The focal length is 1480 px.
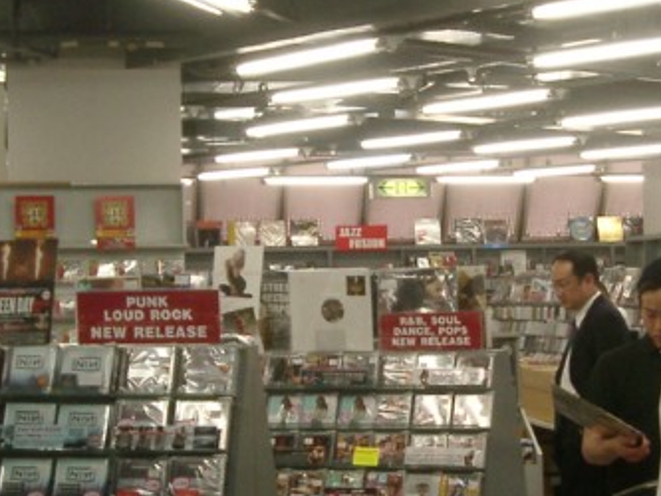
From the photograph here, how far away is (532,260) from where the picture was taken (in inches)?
744

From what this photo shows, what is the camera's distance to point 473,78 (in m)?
13.2

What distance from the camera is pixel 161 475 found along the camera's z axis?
14.5 feet

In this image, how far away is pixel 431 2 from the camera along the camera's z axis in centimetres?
923

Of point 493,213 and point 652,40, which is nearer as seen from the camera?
point 652,40

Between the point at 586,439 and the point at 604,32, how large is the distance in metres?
6.55

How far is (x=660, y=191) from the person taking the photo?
2051cm

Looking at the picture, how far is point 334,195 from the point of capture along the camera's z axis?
84.0ft

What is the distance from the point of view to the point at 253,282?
30.1ft

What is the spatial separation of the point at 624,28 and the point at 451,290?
13.5 feet

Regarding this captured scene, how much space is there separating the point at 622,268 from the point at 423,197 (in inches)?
311

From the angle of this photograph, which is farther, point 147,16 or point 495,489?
point 147,16

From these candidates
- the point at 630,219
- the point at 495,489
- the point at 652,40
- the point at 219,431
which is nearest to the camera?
the point at 219,431

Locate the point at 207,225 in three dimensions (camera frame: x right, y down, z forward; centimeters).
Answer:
(-161, -29, 1952)

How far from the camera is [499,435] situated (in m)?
6.42

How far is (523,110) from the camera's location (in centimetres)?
1665

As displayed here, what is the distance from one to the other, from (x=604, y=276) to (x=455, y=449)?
1085 centimetres

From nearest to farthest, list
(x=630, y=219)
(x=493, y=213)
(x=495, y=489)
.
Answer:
(x=495, y=489) < (x=630, y=219) < (x=493, y=213)

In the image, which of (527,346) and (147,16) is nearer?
(147,16)

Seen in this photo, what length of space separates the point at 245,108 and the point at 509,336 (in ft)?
13.7

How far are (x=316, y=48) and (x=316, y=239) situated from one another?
356 inches

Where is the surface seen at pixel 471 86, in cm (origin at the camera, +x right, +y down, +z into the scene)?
(132, -151, 1383)

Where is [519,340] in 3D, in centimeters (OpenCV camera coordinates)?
(223, 109, 1731)
